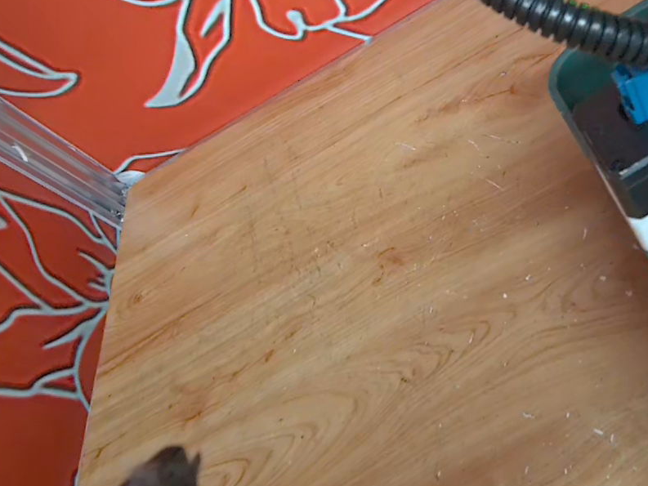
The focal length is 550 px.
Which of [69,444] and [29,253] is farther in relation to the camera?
[29,253]

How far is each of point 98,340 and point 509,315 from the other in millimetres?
464

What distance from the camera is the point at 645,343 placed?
0.927ft

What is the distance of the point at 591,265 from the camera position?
1.046ft

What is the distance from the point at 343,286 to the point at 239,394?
10.4 cm

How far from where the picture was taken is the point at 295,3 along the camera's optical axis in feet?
1.823

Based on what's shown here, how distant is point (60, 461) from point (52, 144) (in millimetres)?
294

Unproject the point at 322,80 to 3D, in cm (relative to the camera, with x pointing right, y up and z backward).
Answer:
(0.2, 15.9, -57.0)

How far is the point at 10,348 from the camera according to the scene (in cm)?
57.7

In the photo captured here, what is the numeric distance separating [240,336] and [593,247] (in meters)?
0.282

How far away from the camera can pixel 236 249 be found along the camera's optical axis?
1.729 ft

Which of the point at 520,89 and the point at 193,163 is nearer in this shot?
the point at 520,89

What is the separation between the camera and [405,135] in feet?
1.529

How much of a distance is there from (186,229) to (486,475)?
14.78 inches

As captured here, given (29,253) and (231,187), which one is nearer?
(231,187)

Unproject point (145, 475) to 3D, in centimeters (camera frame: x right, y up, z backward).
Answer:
(-2.5, -3.3, -10.0)

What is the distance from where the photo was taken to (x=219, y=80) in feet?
2.034

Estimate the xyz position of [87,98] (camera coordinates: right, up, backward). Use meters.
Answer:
(-0.234, 0.145, -0.630)

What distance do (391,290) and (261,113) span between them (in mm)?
283

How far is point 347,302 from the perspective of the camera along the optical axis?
42.5 centimetres

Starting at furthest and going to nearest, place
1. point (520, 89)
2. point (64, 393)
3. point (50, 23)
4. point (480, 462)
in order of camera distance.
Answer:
point (64, 393) → point (50, 23) → point (520, 89) → point (480, 462)

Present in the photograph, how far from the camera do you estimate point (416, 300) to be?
1.275ft

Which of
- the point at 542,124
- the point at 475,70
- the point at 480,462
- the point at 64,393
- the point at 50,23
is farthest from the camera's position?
the point at 64,393
